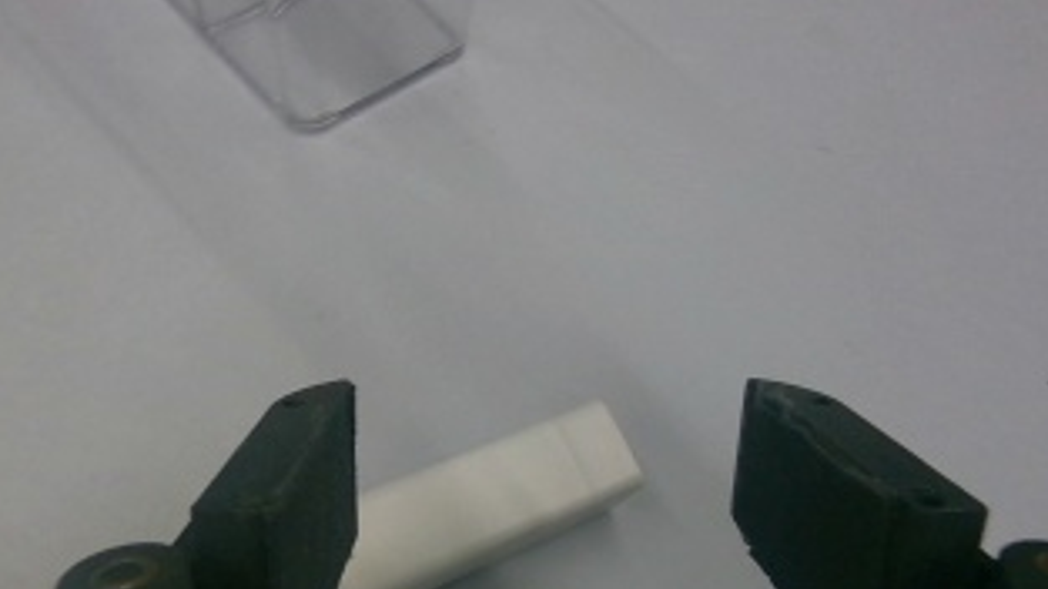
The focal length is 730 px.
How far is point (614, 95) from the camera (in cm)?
20.8
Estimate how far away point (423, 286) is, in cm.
17.4
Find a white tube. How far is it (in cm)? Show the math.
Position in the image: (470, 510)
Edges: (434, 467), (481, 563)
Apparent size = √((481 - 434)² + (563 - 467)²) = 107 px
Actual size ≈ 2.0 cm
Depth = focal length · actual size / apparent size = 730 · 2.0 / 107 = 13.6 cm
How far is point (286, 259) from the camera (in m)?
0.171
